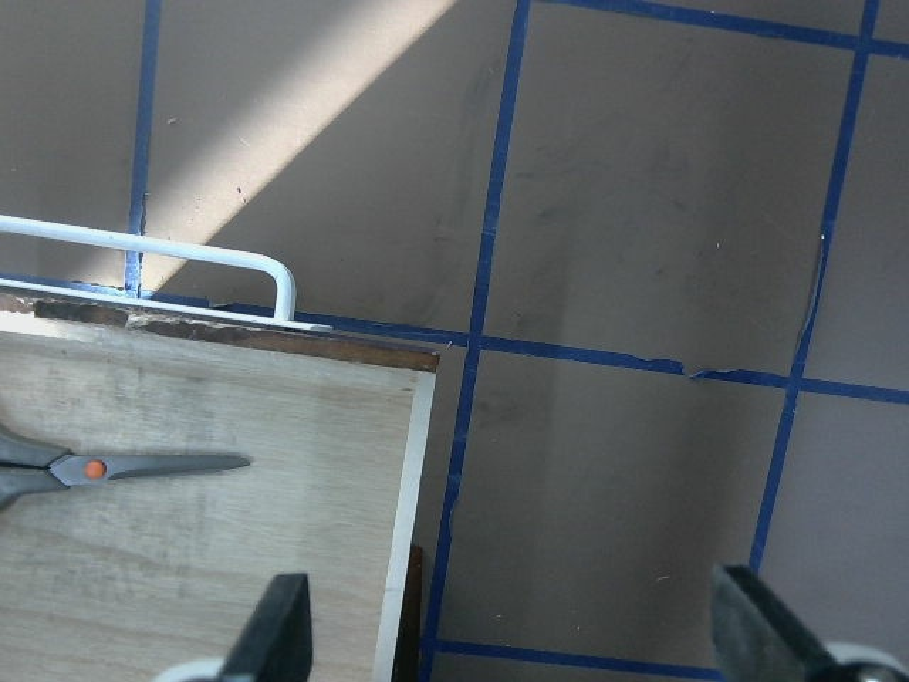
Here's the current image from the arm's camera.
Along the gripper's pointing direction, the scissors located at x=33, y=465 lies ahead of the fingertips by 7.1 in.
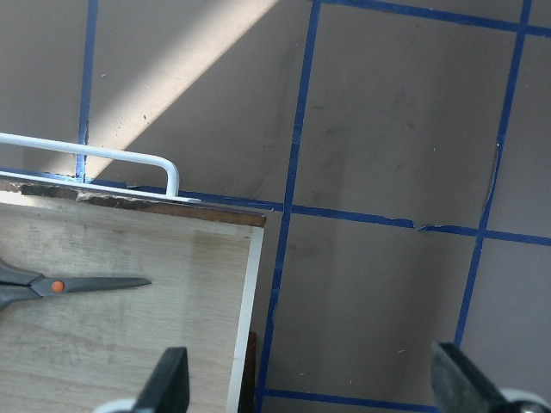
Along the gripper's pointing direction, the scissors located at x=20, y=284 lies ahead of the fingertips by 7.1 in.
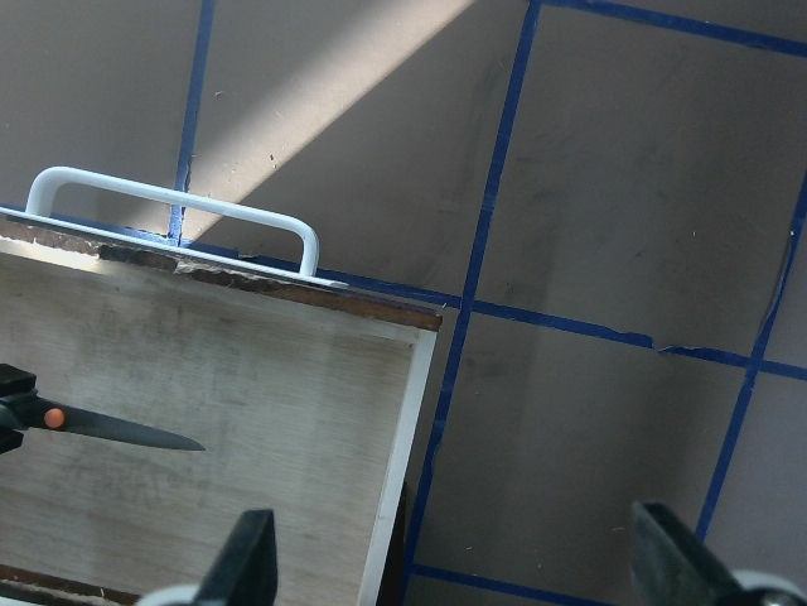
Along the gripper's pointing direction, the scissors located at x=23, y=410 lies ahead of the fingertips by 5.3 in.
